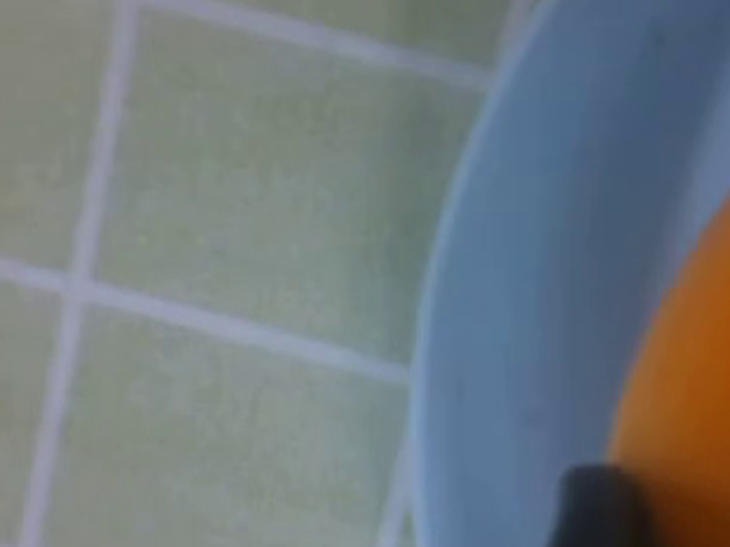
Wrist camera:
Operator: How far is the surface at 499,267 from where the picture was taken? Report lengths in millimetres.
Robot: Approx. 168 mm.
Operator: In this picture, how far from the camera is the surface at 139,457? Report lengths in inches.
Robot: Approx. 7.4 in.
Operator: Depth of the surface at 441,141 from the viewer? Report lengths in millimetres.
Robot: Approx. 173 mm.
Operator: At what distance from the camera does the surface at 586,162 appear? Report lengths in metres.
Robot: Approx. 0.165 m.
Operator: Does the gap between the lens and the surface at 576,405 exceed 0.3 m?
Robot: Nope.
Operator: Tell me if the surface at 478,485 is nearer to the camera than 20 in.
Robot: Yep.
